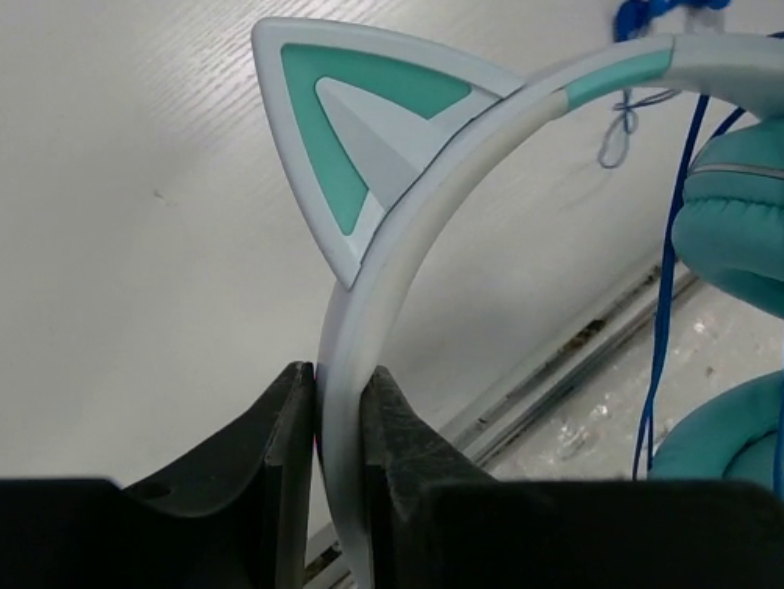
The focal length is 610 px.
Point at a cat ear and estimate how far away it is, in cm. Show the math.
Pixel: (366, 103)
Opposite edges: (255, 27), (422, 172)
Apparent size = sqrt((422 - 255)**2 + (172 - 27)**2) = 221 px
Physical size ~ 4.1 cm
Depth = focal length * physical size / apparent size = 610 * 4.1 / 221 = 11.3 cm
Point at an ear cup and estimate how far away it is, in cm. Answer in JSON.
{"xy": [734, 225], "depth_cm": 13.5}
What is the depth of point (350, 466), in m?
0.122
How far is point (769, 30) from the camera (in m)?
0.338
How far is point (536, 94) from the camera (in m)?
0.114
